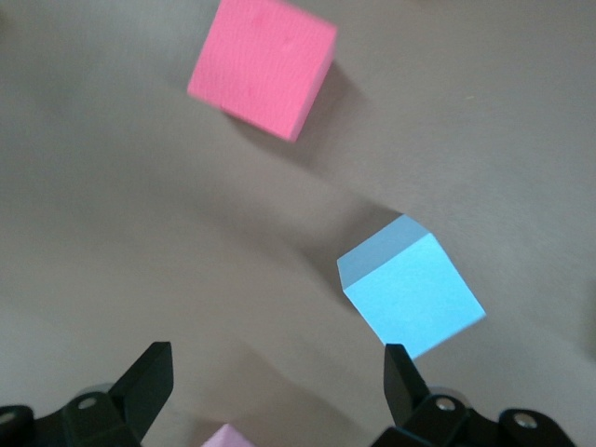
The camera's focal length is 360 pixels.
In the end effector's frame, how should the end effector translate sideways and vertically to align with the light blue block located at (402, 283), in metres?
Right 0.067 m, up 0.028 m.
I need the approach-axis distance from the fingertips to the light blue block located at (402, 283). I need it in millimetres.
40 mm.
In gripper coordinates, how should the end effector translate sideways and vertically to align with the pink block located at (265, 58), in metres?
Left 0.007 m, up 0.146 m.
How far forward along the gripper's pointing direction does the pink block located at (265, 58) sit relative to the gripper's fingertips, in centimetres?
3.0 cm.
